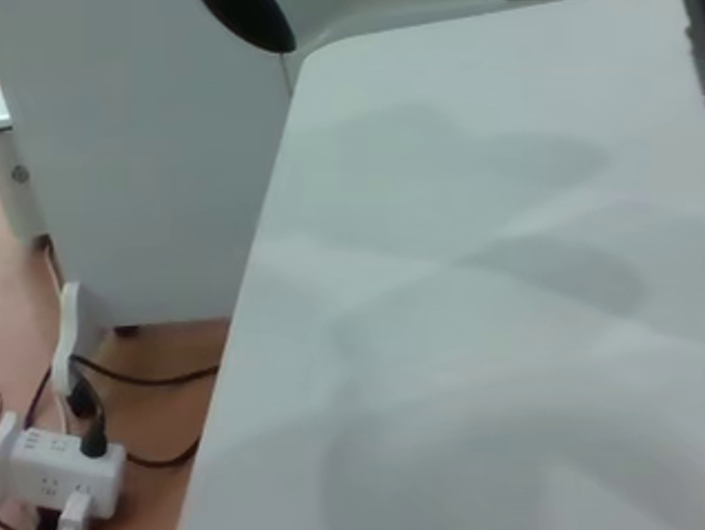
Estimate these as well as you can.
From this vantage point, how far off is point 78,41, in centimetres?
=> 148.6 centimetres
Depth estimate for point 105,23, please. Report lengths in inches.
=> 57.8 inches
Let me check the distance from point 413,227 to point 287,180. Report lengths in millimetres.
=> 72 millimetres
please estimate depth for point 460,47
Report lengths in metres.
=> 0.615 metres
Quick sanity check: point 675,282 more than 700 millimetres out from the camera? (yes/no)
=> no
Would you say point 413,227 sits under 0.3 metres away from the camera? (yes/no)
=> no
